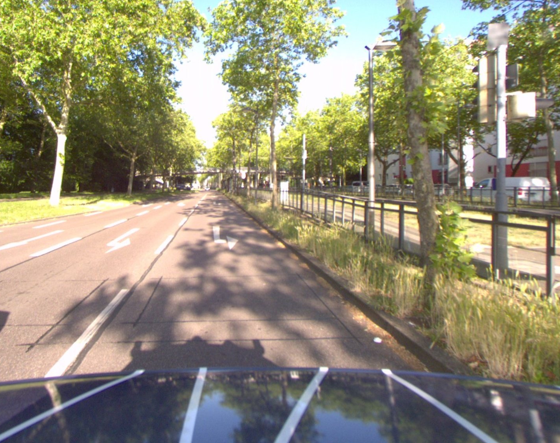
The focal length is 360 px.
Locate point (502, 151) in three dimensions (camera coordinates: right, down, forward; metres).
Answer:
(3.27, -1.11, 6.29)

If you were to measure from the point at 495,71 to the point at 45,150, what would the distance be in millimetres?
40802

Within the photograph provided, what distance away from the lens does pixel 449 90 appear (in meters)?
4.59

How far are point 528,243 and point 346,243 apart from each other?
4.61m

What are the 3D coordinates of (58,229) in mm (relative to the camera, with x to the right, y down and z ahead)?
(-9158, 414, 13171)

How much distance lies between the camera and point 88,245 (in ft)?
32.2

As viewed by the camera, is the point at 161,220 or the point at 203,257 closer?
the point at 203,257

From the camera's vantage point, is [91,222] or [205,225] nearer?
[205,225]

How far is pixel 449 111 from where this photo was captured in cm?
463

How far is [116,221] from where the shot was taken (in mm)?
16220

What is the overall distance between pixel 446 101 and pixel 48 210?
20696 millimetres

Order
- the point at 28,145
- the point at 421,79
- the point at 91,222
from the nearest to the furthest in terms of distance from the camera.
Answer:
1. the point at 421,79
2. the point at 91,222
3. the point at 28,145

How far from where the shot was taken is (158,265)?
7.41 meters

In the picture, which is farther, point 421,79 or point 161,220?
point 161,220

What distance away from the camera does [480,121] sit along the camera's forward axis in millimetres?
6559

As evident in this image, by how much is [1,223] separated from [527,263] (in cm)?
1740

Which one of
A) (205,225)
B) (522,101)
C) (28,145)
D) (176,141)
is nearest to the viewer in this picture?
(522,101)

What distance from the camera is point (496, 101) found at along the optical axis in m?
6.38

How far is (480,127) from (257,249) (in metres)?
5.21

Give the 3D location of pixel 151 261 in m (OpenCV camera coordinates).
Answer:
(-2.96, 0.93, 7.72)

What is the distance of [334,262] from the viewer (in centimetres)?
715

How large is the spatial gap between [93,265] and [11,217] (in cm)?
1161

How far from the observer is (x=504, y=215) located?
6.32m
